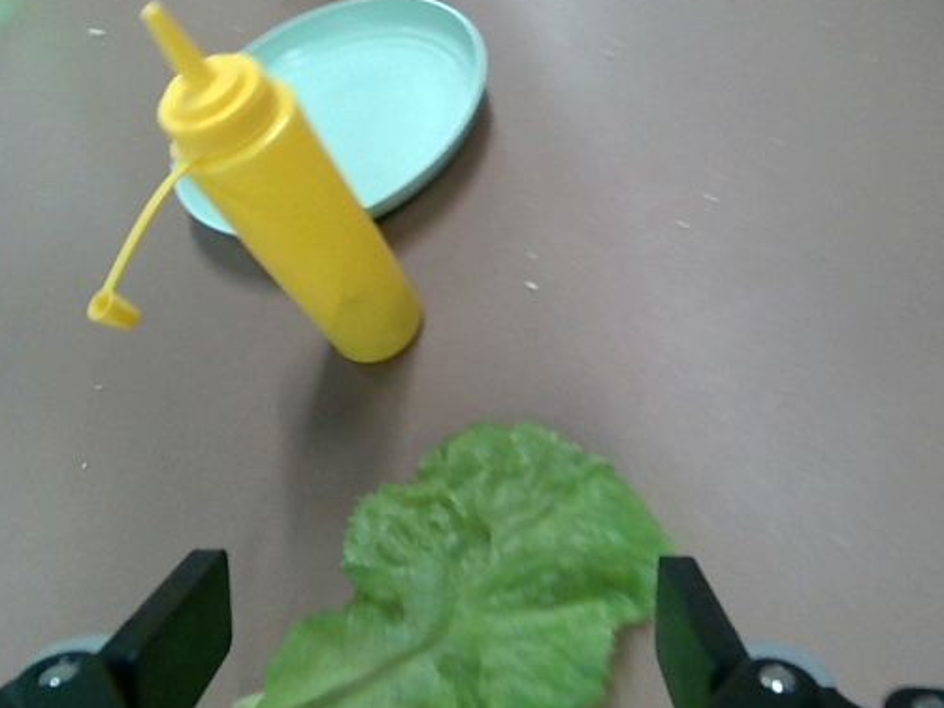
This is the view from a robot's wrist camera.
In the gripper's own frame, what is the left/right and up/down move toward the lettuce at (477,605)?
Right 0.4 centimeters / down 5.9 centimeters
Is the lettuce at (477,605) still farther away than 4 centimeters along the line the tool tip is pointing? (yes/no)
Yes
